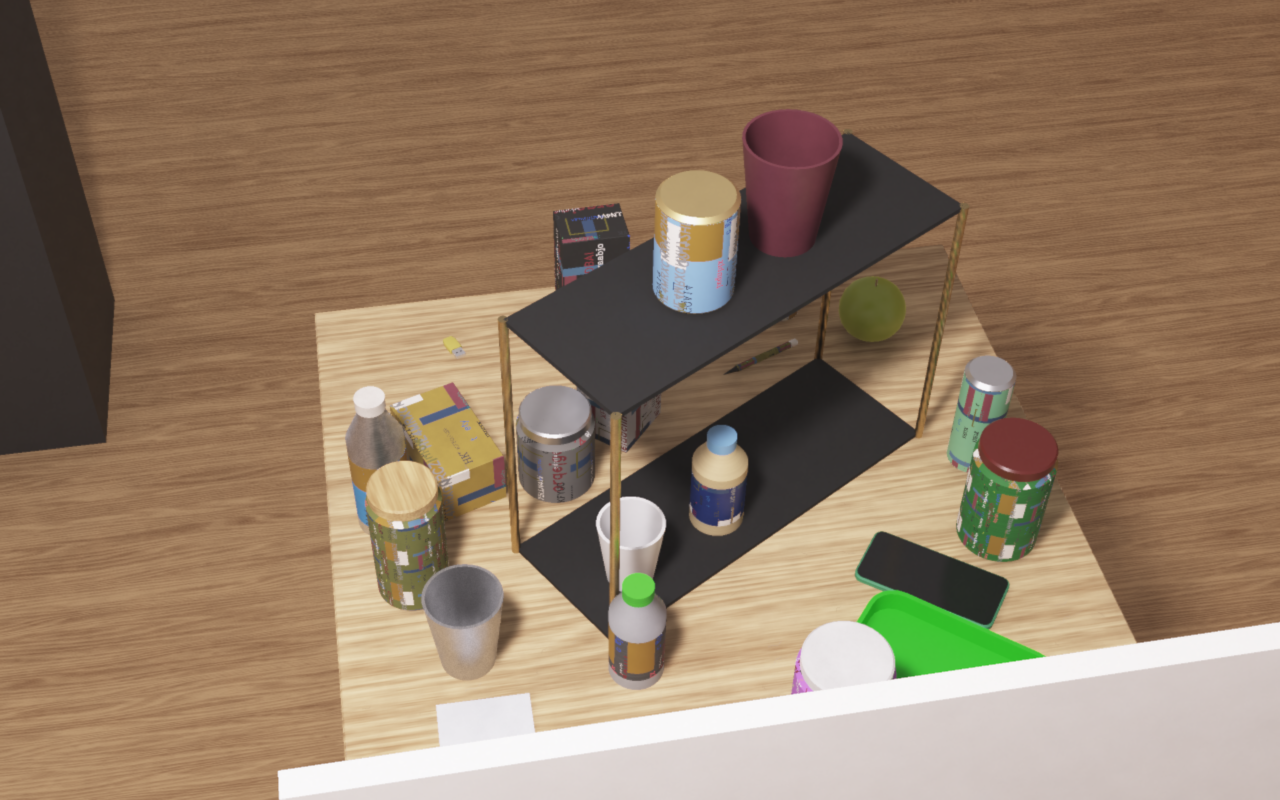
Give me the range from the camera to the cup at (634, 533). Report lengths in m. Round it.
1.6 meters

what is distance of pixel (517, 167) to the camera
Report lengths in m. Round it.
3.6 meters

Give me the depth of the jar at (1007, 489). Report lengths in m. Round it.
1.6 meters

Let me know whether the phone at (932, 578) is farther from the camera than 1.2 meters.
yes

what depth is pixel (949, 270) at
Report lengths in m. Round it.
1.6 meters

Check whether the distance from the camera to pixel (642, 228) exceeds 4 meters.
no

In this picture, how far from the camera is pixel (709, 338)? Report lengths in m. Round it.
1.4 meters

